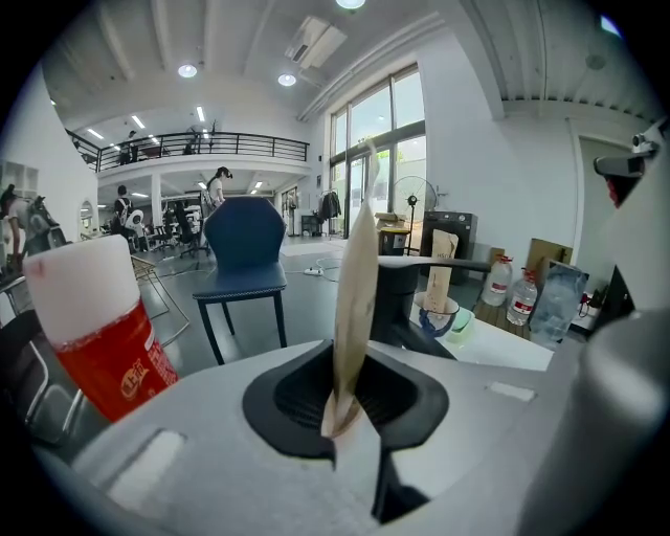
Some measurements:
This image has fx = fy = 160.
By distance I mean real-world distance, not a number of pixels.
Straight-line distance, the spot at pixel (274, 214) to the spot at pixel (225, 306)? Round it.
Roughly 2 ft

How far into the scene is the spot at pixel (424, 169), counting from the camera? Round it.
Roughly 8 ft

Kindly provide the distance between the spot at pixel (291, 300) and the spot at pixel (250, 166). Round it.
Roughly 17 ft

